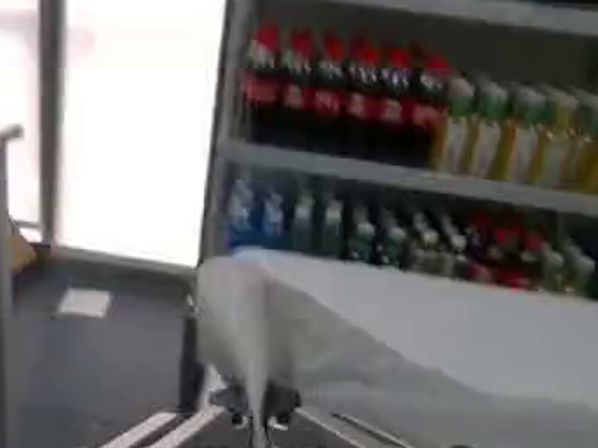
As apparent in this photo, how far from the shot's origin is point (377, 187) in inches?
61.55

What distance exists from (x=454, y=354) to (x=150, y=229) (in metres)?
1.772

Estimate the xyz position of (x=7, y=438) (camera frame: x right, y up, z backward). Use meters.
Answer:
(-0.624, -0.461, -1.139)

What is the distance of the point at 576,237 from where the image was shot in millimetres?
1533

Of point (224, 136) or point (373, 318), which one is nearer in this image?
point (373, 318)

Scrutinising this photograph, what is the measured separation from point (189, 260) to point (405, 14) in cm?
112.5

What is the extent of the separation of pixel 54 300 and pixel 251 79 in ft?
3.617

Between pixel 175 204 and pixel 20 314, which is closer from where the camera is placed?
pixel 20 314

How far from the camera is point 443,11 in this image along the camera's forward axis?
1.243 m

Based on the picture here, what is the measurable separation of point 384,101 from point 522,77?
1.765 feet

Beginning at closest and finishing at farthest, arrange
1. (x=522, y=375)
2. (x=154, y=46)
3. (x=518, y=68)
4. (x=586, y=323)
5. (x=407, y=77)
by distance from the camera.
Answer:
(x=522, y=375) → (x=586, y=323) → (x=407, y=77) → (x=518, y=68) → (x=154, y=46)

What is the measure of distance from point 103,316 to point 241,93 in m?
0.932

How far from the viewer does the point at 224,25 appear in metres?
1.124

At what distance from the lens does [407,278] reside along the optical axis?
57.0 centimetres

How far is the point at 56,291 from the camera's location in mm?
1915

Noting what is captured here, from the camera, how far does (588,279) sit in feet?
4.644

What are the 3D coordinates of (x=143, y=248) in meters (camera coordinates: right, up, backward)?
(-0.585, -0.091, -2.109)

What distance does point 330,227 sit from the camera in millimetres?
1355

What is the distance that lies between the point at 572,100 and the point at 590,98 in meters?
0.065

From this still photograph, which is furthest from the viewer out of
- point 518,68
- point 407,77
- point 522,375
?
point 518,68

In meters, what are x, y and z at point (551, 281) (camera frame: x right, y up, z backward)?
(0.576, -0.136, -1.411)

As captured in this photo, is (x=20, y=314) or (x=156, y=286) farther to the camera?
(x=156, y=286)

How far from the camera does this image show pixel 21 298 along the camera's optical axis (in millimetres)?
1824
